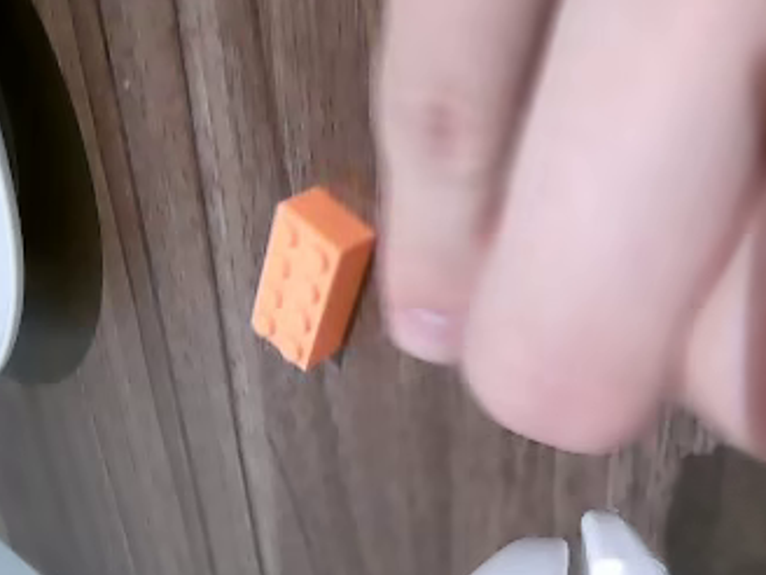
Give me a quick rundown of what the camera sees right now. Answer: An orange toy brick with studs is on a brown wood-grain surface, with a blurry human hand right beside it. Light-coloured gripper tips poke in at the bottom edge, and part of a round pale object with a dark shadow shows at the left.
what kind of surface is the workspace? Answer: It's a brown surface with a wood-grain look.
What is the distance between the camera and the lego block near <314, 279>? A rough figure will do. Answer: 16 cm
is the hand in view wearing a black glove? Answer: No, the hand is bare.
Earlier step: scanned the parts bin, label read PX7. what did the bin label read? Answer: The parts bin label read PX7.
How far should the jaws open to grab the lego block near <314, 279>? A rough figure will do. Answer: 2 cm
